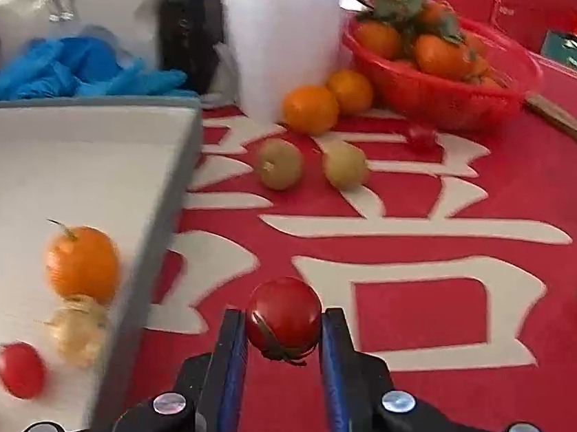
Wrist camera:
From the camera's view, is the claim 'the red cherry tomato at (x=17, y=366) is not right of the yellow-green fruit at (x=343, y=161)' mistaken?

No.

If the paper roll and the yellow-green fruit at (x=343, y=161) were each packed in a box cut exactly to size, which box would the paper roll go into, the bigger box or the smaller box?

The bigger box.

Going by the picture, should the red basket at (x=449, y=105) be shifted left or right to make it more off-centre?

Right.

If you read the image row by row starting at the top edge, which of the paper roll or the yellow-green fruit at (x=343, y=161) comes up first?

The paper roll.

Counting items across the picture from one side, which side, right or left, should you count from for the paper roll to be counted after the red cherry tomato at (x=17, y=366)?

Left.

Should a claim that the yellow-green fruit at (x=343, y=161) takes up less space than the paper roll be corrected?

No.

